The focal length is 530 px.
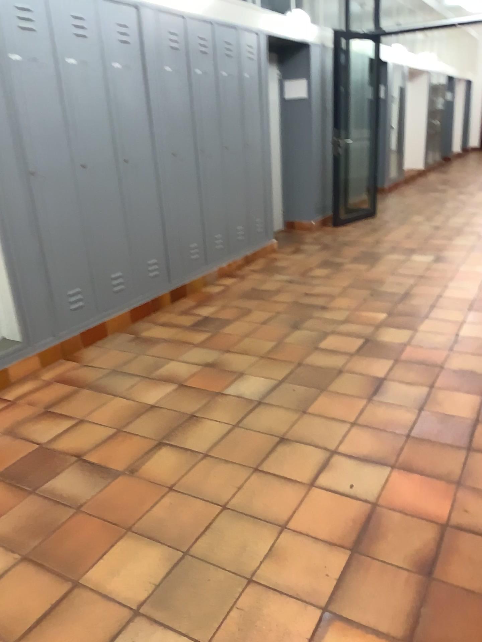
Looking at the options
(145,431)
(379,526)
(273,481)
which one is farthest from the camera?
(145,431)

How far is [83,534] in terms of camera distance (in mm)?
1902

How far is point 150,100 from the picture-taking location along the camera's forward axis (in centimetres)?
396

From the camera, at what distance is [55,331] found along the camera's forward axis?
11.4 ft

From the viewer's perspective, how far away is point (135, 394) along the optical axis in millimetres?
2914

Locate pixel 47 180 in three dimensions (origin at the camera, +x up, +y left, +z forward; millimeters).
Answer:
(807, 1162, 3217)

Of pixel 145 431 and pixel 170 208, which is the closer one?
pixel 145 431

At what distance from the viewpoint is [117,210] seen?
3791 millimetres

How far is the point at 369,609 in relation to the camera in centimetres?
153

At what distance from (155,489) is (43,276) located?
5.80 ft

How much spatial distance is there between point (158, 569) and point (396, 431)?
1.24 m

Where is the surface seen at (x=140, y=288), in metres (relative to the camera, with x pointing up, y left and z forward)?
(0.20, 0.77, 4.11)

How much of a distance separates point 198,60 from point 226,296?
76.6 inches

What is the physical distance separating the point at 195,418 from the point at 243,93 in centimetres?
347

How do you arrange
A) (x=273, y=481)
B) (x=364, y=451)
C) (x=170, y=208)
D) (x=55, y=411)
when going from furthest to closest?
(x=170, y=208) → (x=55, y=411) → (x=364, y=451) → (x=273, y=481)

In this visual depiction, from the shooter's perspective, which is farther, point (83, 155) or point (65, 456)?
point (83, 155)

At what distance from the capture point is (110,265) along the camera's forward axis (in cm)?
378

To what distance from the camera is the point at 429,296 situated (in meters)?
4.24

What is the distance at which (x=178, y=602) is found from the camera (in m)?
1.60

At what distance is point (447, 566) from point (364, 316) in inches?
93.3

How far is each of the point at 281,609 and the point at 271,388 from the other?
142 centimetres

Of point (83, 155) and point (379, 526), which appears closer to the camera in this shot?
point (379, 526)

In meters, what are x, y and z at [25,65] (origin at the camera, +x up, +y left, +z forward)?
(1.40, 1.21, 2.99)
